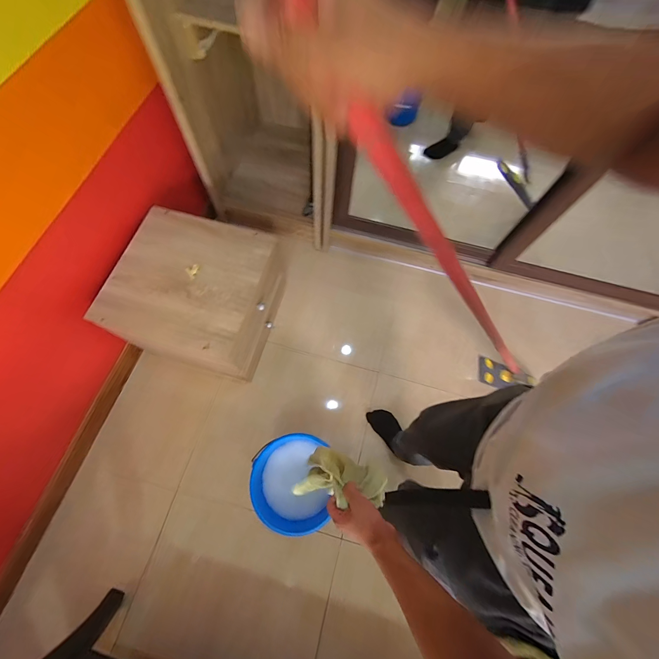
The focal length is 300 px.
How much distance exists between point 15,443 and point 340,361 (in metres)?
1.057

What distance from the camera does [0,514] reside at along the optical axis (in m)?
0.882

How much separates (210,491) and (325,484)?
59.7cm

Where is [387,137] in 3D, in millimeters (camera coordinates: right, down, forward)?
(47, -155, 246)

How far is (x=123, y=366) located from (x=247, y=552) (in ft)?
2.578

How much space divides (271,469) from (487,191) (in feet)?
5.143

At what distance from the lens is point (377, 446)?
3.603 feet

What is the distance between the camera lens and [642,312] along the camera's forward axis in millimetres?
1209

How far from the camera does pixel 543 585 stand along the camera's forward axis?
196mm

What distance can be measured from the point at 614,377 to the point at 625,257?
1201 millimetres

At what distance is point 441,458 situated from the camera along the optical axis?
2.307ft

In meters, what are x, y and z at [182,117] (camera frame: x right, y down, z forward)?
(-0.463, -0.669, 0.956)

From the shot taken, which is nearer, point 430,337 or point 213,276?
point 213,276

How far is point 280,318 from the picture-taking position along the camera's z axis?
1.201 metres

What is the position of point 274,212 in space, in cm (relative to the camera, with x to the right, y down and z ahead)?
(-23.8, -51.3, 132.7)

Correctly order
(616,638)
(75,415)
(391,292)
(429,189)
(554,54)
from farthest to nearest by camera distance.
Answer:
1. (429,189)
2. (391,292)
3. (75,415)
4. (554,54)
5. (616,638)

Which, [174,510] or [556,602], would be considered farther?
[174,510]

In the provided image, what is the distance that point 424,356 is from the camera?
1.260 m

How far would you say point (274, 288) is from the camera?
1161mm

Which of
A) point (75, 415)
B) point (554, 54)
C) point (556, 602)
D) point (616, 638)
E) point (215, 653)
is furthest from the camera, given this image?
point (75, 415)

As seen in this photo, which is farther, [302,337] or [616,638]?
[302,337]

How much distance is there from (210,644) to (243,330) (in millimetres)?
919

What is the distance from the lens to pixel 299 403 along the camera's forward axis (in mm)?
1164
